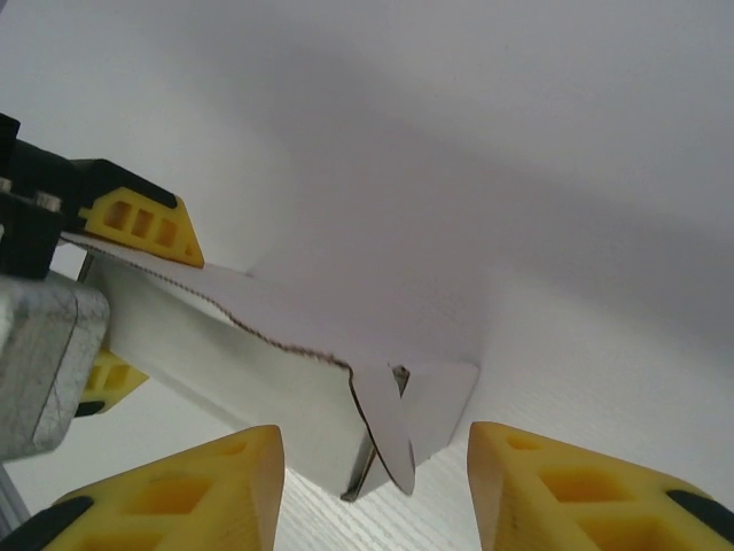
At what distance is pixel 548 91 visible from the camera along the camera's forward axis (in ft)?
0.735

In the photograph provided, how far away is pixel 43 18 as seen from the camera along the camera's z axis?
0.442 metres

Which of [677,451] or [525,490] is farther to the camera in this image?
[677,451]

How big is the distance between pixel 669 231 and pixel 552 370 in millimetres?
78

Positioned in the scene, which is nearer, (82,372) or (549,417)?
(82,372)

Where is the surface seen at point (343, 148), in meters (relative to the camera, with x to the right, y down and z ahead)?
(-0.015, -0.075, 0.265)

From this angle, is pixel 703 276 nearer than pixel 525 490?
No

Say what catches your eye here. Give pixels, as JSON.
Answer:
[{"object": "paper box", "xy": [229, 367]}]

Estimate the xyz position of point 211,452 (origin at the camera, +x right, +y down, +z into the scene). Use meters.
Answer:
(-0.027, 0.031, 0.077)

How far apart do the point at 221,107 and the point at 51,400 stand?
0.238 metres

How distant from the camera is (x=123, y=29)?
383 mm

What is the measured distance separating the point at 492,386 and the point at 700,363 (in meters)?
0.082

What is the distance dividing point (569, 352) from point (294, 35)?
26.3 centimetres

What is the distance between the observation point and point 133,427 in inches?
11.15

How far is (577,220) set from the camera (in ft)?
0.675

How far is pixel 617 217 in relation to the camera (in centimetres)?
19.9

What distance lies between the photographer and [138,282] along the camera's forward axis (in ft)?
0.511

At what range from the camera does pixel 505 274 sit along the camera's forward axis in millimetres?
213
